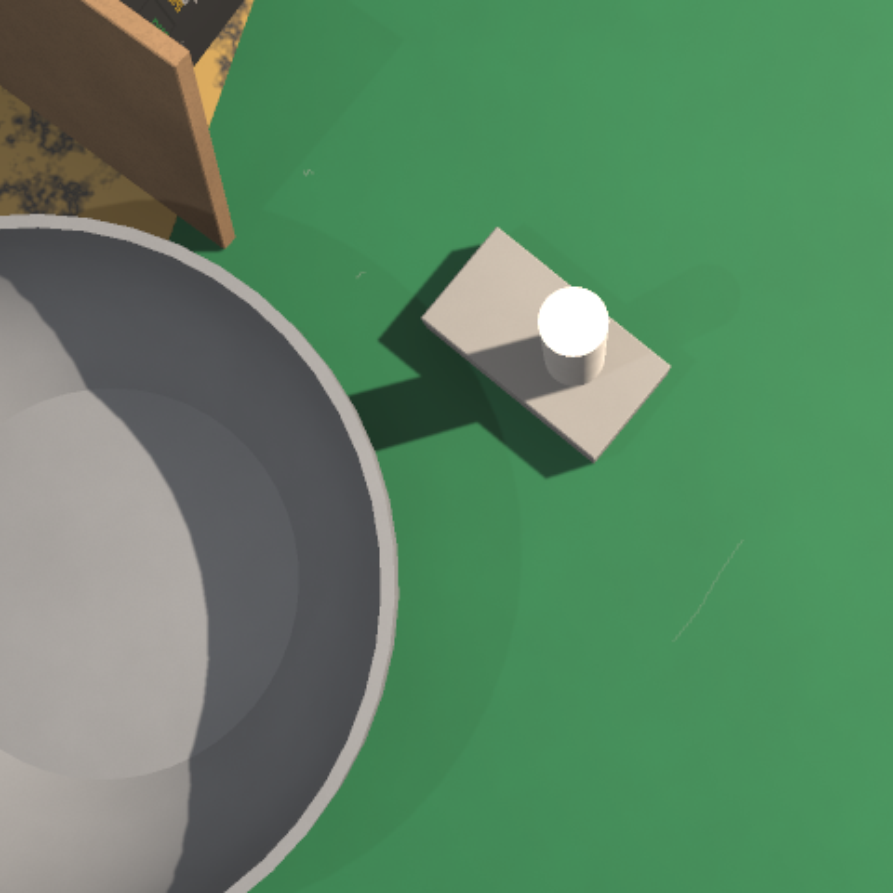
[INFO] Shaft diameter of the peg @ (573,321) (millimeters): 21
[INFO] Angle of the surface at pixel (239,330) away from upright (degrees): 27
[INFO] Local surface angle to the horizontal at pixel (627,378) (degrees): 0
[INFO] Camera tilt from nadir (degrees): 7
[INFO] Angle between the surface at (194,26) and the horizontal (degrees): 90
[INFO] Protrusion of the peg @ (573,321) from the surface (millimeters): 68
